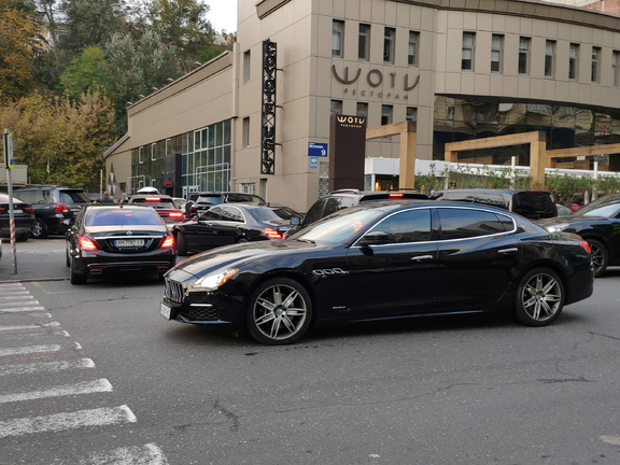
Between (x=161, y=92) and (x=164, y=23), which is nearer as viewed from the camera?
(x=161, y=92)

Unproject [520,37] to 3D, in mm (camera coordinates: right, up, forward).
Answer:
(11432, 10614, 36169)

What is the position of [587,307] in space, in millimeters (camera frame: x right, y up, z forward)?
(3875, -1046, 9314)

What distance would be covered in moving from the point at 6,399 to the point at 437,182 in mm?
23161

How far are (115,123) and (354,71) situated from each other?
4425 cm

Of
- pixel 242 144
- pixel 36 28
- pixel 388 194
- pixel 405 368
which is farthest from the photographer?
pixel 36 28

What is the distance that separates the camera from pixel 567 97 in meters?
37.8

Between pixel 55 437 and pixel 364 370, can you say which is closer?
pixel 55 437

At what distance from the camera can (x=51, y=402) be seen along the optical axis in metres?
4.90

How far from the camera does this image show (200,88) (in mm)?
45234

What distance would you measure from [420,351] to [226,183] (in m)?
35.6

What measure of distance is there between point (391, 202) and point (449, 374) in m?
2.53

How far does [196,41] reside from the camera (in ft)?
242

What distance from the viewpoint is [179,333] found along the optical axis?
733 cm

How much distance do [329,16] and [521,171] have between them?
11795mm

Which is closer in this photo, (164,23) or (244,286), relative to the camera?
(244,286)

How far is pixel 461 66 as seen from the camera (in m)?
35.1

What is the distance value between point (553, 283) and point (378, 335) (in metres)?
2.34

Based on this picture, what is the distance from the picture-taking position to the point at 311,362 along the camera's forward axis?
611 centimetres

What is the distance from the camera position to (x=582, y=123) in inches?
1547

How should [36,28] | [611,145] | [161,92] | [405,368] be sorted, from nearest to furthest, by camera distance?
[405,368] → [611,145] → [161,92] → [36,28]

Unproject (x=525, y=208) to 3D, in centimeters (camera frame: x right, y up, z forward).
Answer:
(438, 49, 1352)

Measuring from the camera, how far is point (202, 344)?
22.1ft
